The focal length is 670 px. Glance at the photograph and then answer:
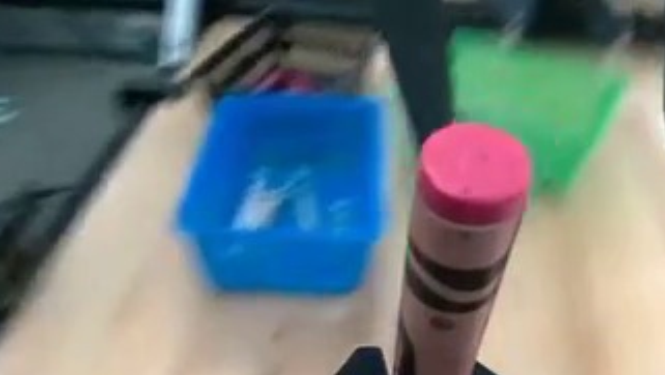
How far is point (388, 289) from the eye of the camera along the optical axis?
40.3 centimetres

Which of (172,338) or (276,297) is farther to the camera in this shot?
(276,297)

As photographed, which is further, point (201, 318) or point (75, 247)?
point (75, 247)

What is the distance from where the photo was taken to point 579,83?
1.730ft

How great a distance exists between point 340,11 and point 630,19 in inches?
11.61

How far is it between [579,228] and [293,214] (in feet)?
0.635

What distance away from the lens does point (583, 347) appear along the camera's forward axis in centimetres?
36.4

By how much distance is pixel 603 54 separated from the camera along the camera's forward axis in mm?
669

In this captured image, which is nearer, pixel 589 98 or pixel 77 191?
pixel 77 191

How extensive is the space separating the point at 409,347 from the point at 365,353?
29 millimetres

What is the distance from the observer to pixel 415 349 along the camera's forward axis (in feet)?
0.239

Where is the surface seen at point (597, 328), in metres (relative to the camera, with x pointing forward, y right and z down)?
(0.376, 0.153, 0.081)

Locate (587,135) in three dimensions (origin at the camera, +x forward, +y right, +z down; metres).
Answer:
(0.450, 0.171, -0.034)

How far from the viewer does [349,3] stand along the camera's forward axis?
0.717 meters

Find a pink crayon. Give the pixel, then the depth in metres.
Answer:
(444, 295), 0.066 metres

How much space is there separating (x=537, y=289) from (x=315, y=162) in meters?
0.183

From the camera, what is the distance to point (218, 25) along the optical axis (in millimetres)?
712

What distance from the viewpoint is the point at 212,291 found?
402mm
